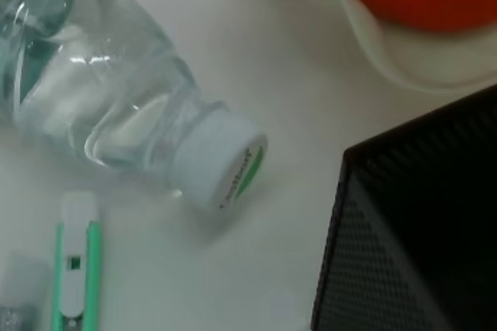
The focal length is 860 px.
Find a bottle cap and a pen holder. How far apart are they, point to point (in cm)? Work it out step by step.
Bottle cap: at (221, 156), depth ≈ 27.1 cm
Pen holder: at (459, 237), depth ≈ 27.2 cm
Offset across the image ≈ 7.8 cm
Depth offset = 27.2 - 27.1 = 0.1 cm
Straight-line distance = sqrt(offset across the image^2 + depth offset^2) = sqrt(7.8^2 + 0.1^2) = 7.8 cm
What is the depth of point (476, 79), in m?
0.320
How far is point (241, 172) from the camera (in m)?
0.278
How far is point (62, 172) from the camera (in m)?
0.323
